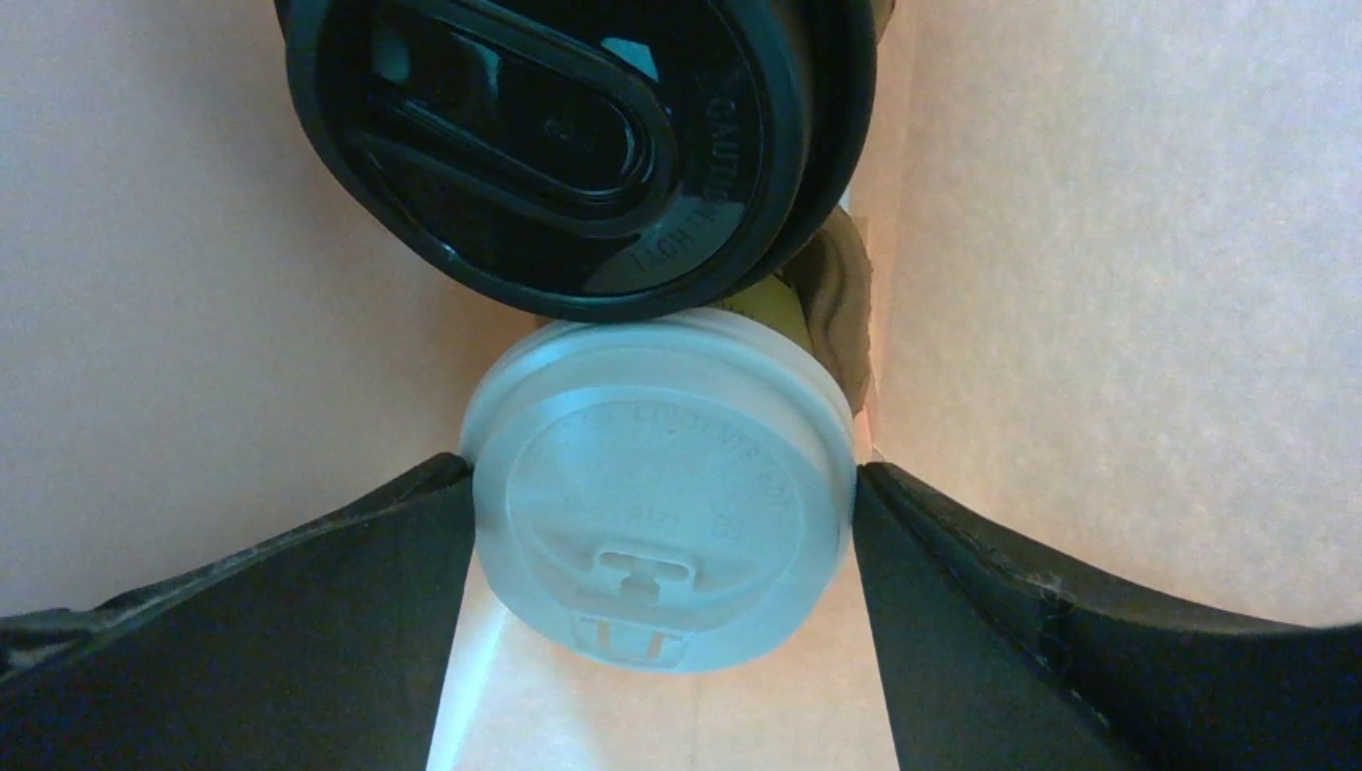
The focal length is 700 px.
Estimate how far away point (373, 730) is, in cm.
9.6
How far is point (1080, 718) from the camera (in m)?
0.064
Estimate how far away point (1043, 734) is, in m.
0.071
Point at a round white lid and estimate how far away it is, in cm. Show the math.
Pixel: (659, 429)
Edge pixels: (478, 512), (855, 474)
Size in pixels = sqrt((855 - 478)**2 + (512 - 474)**2) = 379 px
Actual size ~ 7.2 cm
Depth = focal length * actual size / size in pixels = 700 * 7.2 / 379 = 13.3 cm
